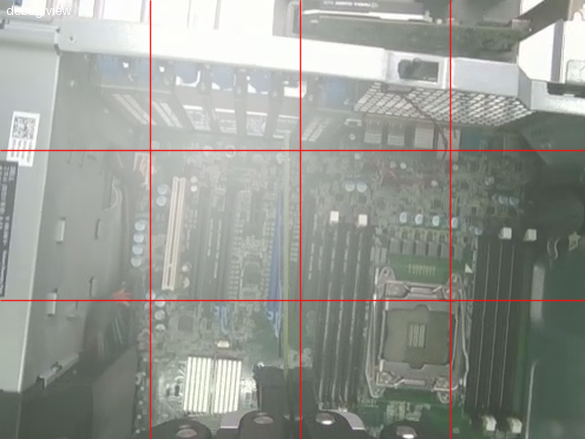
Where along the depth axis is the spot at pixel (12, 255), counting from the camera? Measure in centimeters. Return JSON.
{"estimate_cm": 21.0}
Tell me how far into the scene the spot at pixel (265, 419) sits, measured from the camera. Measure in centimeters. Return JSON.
{"estimate_cm": 10.9}
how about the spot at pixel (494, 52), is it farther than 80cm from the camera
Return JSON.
{"estimate": false}
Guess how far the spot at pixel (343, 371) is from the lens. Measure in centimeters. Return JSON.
{"estimate_cm": 37.0}
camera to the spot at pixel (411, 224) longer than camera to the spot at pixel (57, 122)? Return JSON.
{"estimate": true}
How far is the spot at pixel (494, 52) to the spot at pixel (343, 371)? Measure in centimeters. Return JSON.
{"estimate_cm": 27.2}
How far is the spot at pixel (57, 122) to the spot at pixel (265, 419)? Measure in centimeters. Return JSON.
{"estimate_cm": 18.2}
